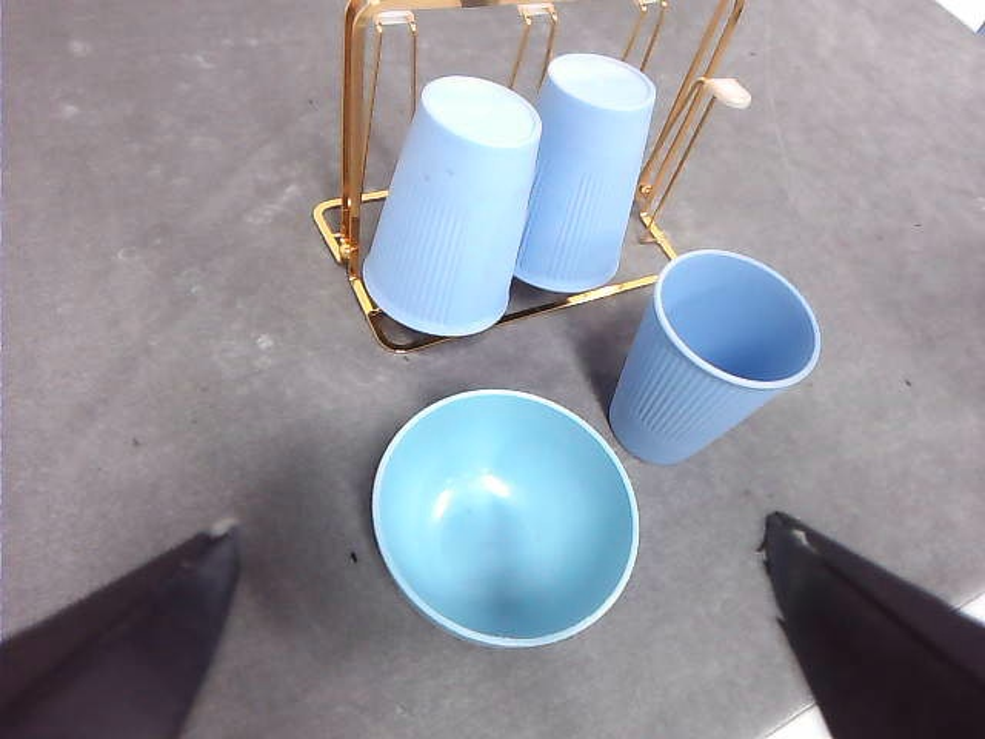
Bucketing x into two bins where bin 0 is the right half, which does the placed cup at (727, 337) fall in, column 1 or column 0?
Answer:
Column 0.
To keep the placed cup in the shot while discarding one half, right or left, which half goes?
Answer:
Left.
